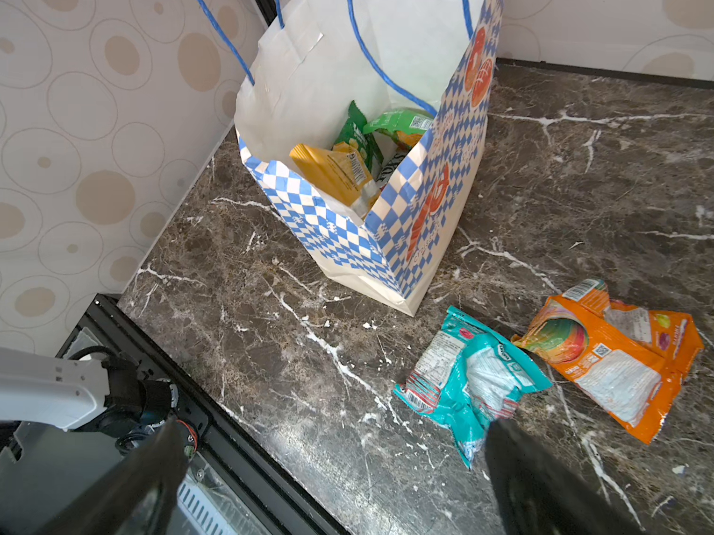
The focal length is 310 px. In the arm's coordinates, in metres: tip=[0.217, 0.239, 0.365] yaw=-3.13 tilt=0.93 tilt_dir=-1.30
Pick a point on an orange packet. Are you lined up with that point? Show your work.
Orange packet: pixel (612, 355)
Where the gripper would land, going straight down: (428, 419)
Offset right in the picture ≈ 0.191 m
Offset up in the picture ≈ 0.057 m
Picture right, in the arm's axes = (cos(yaw), sin(yaw)) = (cos(-3.13), sin(-3.13)) = (-1.000, -0.012)
Picture up, in the arm's axes = (-sin(yaw), cos(yaw)) = (0.012, -1.000)
Move = offset right · picture right + offset up · picture up = 0.191 · (-1.000, -0.012) + 0.057 · (0.012, -1.000) = (-0.190, -0.059) m
Goal = tip + move = (0.217, 0.239) + (-0.190, -0.059) = (0.027, 0.180) m
Distance to move = √((-0.190)² + (-0.059)²) = 0.199 m
Lined up (within 0.02 m)? 0.199 ≥ 0.02, so no
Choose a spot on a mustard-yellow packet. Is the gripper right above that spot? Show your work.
Mustard-yellow packet: pixel (333, 171)
Where the gripper would land, going straight down: (428, 419)
Offset right in the picture ≈ -0.059 m
Offset up in the picture ≈ 0.229 m
Picture right, in the arm's axes = (cos(yaw), sin(yaw)) = (cos(-3.13), sin(-3.13)) = (-1.000, -0.012)
Picture up, in the arm's axes = (-sin(yaw), cos(yaw)) = (0.012, -1.000)
Move = offset right · picture right + offset up · picture up = -0.059 · (-1.000, -0.012) + 0.229 · (0.012, -1.000) = (0.062, -0.228) m
Goal = tip + move = (0.217, 0.239) + (0.062, -0.228) = (0.279, 0.011) m
Distance to move = √(0.062² + (-0.228)²) = 0.236 m
Lined up (within 0.02 m)? 0.236 ≥ 0.02, so no
